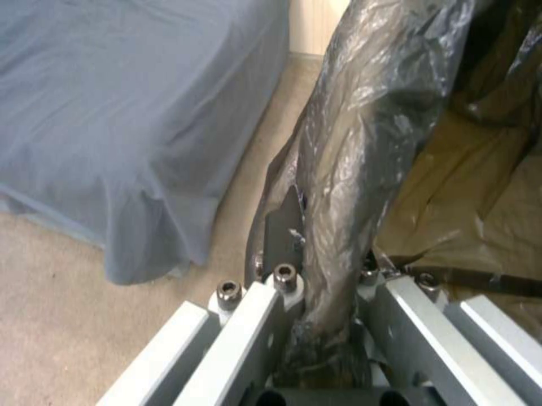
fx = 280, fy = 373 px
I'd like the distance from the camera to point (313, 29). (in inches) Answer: 38.0 inches
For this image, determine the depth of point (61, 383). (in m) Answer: 0.508 metres
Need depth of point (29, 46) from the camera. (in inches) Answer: 21.4 inches
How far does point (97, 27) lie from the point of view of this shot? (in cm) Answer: 58.6 centimetres
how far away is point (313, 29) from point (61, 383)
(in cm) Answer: 99.8 centimetres
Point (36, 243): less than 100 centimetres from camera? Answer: Yep
